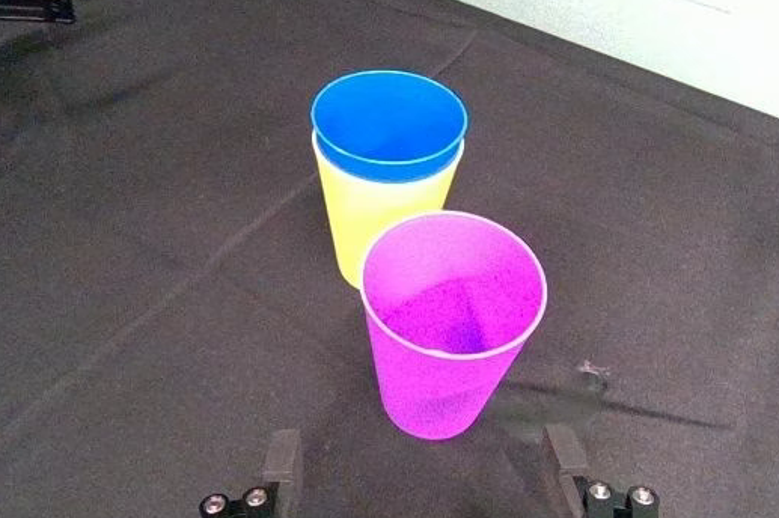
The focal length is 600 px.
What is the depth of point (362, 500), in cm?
23.0
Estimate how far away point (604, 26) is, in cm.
71.2
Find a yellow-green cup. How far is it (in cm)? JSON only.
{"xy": [348, 223], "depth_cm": 25.9}
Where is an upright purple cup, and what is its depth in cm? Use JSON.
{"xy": [449, 329], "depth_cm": 26.4}
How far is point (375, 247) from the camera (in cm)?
20.9
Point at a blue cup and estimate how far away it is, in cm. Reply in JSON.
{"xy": [387, 125], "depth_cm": 27.7}
